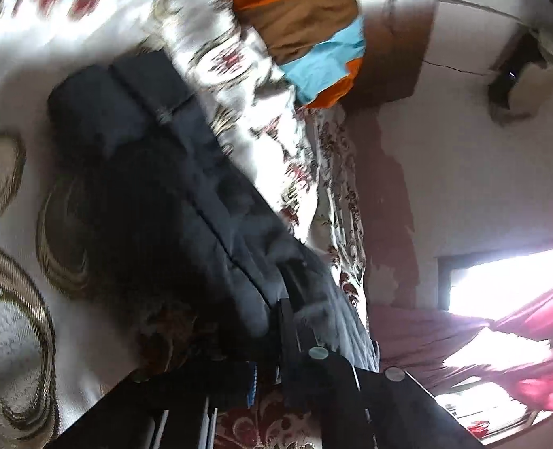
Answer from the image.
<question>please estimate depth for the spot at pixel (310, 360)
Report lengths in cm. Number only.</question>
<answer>8.1</answer>
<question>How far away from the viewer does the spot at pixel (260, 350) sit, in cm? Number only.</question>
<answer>10.6</answer>
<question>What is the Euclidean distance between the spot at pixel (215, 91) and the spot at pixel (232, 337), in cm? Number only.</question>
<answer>18.6</answer>
